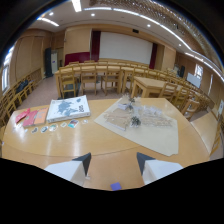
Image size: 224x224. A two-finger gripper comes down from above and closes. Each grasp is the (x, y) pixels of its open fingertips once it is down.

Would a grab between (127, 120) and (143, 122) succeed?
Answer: Yes

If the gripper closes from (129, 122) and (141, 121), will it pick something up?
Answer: Yes

